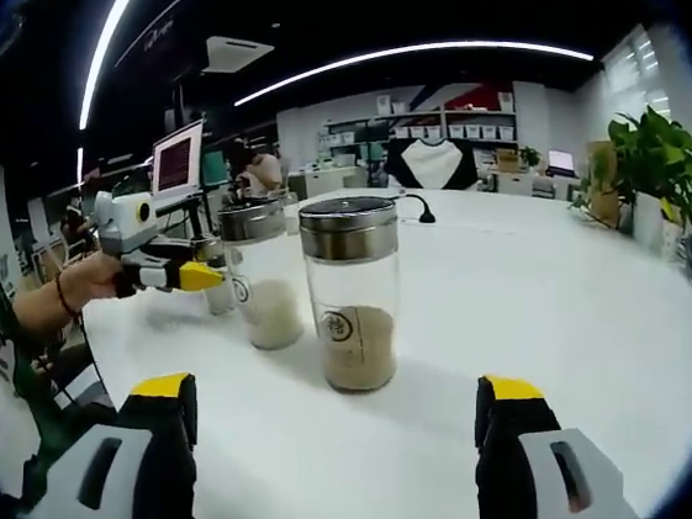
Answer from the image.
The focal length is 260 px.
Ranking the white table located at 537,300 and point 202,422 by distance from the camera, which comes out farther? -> The white table located at 537,300
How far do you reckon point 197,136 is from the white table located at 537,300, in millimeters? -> Around 906 millimeters
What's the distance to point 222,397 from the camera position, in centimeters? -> Around 15.7 centimeters
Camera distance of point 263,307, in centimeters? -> Around 19.5 centimeters
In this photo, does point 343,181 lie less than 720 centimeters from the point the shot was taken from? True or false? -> True
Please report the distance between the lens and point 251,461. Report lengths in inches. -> Around 4.3 inches
